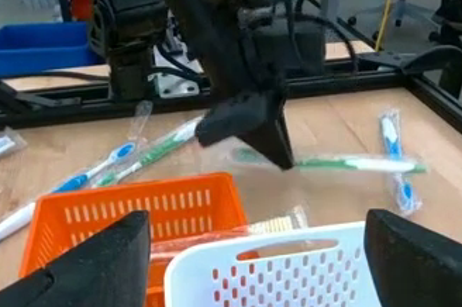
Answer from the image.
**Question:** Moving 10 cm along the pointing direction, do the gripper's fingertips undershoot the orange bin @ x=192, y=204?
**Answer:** yep

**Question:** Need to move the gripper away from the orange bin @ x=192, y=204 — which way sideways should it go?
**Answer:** right

